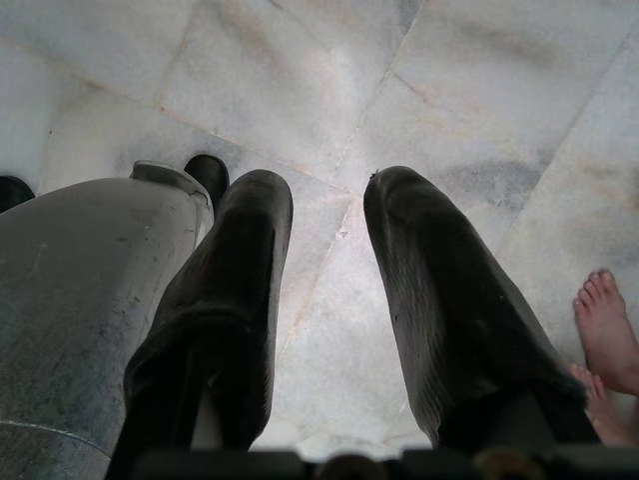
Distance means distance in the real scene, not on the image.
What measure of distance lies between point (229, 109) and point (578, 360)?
76.1 centimetres

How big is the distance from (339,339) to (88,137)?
1.601 feet

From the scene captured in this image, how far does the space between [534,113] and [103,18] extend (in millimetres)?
656

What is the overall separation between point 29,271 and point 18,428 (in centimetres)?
4.5

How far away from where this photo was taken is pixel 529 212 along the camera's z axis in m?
0.691

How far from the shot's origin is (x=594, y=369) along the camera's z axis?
75.8 cm

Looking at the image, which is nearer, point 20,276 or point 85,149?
point 20,276

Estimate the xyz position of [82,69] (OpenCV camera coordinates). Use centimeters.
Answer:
(-32.5, -22.5, 55.3)

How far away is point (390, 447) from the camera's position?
0.717 m

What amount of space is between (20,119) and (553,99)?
794 mm

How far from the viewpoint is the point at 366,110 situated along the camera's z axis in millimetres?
610

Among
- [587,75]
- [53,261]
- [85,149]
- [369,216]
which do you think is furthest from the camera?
[587,75]

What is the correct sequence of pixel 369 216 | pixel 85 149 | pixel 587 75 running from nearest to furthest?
1. pixel 369 216
2. pixel 85 149
3. pixel 587 75

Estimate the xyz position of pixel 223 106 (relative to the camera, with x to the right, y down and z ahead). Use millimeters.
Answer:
(-138, -183, 579)

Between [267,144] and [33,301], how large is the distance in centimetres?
51.1

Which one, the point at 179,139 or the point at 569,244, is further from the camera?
the point at 569,244

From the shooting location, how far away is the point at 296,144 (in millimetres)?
602

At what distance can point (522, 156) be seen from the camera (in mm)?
667

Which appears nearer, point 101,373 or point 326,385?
point 101,373

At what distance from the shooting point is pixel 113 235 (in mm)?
144

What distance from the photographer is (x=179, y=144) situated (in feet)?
1.894

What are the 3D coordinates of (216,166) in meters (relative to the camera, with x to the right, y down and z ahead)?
(-0.145, -0.095, 0.568)

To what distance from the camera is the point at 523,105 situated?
2.113ft
